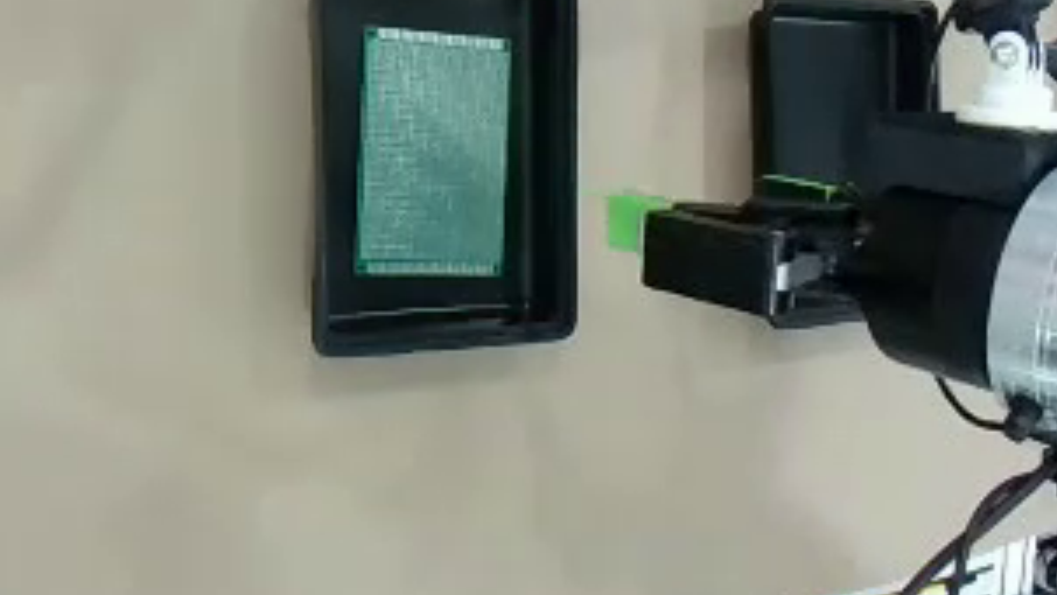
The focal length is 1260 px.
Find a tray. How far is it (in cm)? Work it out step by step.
Position in the image: (446, 334)
Edges: (316, 148), (575, 148)
Apparent size = 575 - 316 = 259 px
Real size ≈ 12.9 cm
Depth = focal length * real size / apparent size = 1260 * 12.9 / 259 = 62.8 cm
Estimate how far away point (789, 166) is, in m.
0.71
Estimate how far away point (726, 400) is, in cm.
71.1
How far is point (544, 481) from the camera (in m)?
0.67
